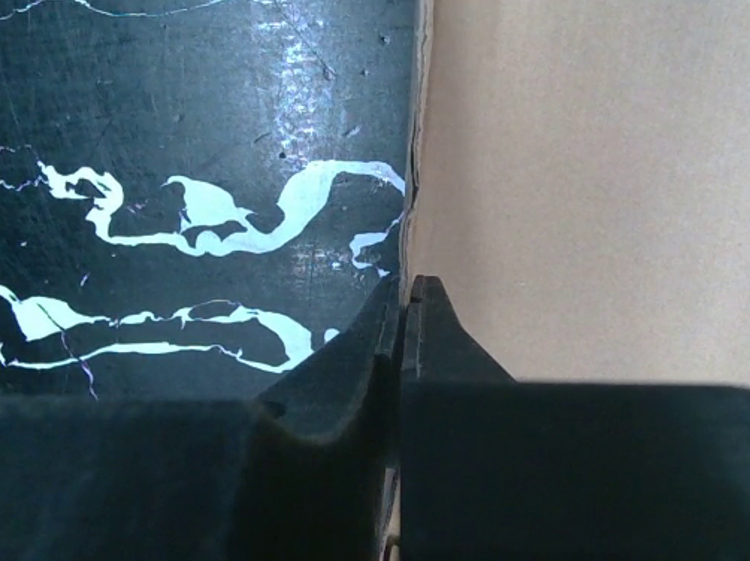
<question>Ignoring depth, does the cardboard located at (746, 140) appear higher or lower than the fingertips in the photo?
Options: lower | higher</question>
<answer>higher</answer>
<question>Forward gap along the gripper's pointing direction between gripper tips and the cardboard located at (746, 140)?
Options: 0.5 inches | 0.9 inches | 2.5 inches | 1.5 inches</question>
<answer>1.5 inches</answer>
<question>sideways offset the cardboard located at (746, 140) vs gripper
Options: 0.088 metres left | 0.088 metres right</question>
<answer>0.088 metres right</answer>
